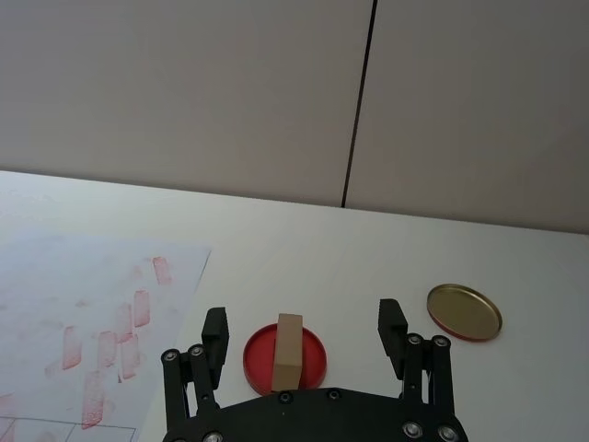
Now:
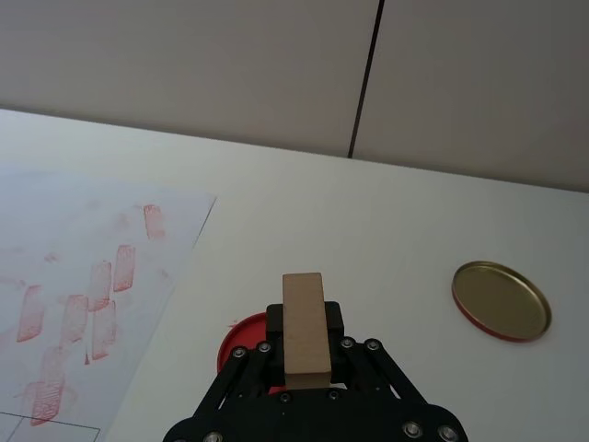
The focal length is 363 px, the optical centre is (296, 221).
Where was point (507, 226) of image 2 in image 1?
[470, 259]
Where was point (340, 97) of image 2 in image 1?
[330, 160]
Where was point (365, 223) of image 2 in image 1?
[355, 260]
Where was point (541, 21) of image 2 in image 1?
[477, 103]
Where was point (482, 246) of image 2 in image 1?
[451, 274]
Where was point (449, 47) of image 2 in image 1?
[412, 122]
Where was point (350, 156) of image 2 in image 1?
[343, 205]
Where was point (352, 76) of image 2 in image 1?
[339, 145]
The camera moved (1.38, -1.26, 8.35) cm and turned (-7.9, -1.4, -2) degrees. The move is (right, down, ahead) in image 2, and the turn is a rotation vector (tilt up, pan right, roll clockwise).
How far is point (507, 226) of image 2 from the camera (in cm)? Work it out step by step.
Same point in image 1: (470, 259)
Lens distortion: small
Without the rotation = (470, 259) rotated by (7.9, 1.4, 2) degrees = (479, 215)
Parallax in x = 479 - 507 = -28 px
Pixels from centre = 479 - 296 = 183 px
Depth = (focal length * move right - pixels from centre * move ahead) / parallax = (363 * 1.38 - 183 * 8.35) / (-28) = (500.94 - 1528.05) / (-28) = -1027.11 / (-28) = 36.7 cm
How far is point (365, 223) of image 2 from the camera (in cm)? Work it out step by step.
Same point in image 1: (355, 260)
Lens distortion: small
Without the rotation = (355, 260) rotated by (7.9, 1.4, 2) degrees = (363, 212)
Parallax in y = 212 - 223 = -11 px
Pixels from centre = 212 - 221 = -9 px
Depth = (focal length * move down - pixels from centre * move ahead) / parallax = (363 * (-1.26) - (-9) * 8.35) / (-11) = (-457.38 - (-75.15)) / (-11) = -382.23 / (-11) = 34.7 cm
